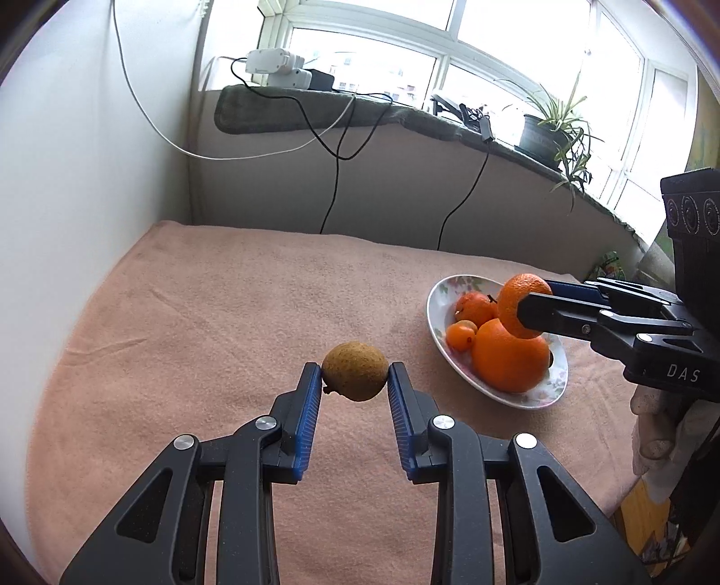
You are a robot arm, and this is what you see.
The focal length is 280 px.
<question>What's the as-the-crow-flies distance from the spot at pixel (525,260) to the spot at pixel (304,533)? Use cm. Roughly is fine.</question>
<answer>The vector from the spot at pixel (525,260) to the spot at pixel (304,533) has a length of 75 cm.</answer>
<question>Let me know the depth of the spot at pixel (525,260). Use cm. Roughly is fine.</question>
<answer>From where the picture was taken, the spot at pixel (525,260) is about 63 cm away.</answer>
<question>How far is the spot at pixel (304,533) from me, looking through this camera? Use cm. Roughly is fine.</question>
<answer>The spot at pixel (304,533) has a depth from the camera of 12 cm.</answer>
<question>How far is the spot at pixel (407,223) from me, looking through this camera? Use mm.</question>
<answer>Measured from the camera, the spot at pixel (407,223) is 518 mm away.</answer>
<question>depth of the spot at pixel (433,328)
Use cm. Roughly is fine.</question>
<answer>The distance between the lens and the spot at pixel (433,328) is 23 cm.</answer>
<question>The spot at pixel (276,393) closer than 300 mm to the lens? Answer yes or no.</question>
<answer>Yes</answer>
